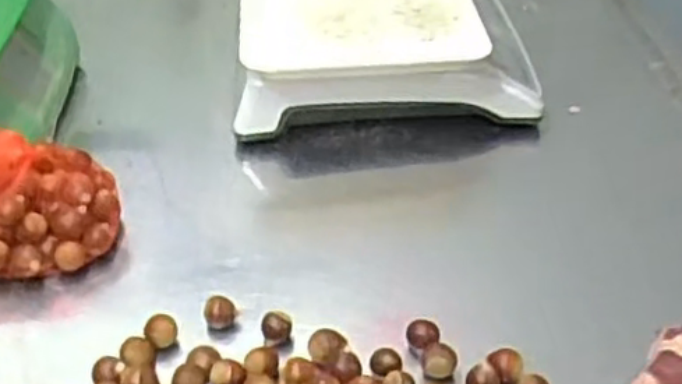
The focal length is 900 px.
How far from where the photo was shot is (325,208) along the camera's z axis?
0.860 metres

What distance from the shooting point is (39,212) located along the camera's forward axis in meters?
0.680

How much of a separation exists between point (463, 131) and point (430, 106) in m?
0.041

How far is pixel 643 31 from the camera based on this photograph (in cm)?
112.4

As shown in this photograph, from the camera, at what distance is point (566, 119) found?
83.2 centimetres

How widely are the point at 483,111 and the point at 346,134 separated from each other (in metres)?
0.124

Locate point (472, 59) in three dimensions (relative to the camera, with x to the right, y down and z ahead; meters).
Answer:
(0.109, -0.110, 0.743)

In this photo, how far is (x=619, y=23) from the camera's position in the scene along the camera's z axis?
1128 millimetres

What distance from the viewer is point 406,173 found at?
834 millimetres

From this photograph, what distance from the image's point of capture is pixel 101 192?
0.693 m

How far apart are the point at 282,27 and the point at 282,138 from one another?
0.330 ft

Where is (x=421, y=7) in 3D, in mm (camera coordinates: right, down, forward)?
(74, -167, 810)

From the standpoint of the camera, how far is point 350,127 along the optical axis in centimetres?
80.0

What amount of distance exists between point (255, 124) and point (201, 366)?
25.8cm

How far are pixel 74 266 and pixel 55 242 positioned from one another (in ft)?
0.082

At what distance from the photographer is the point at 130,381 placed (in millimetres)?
582

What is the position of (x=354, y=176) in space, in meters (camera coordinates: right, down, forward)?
(0.013, -0.015, 0.832)
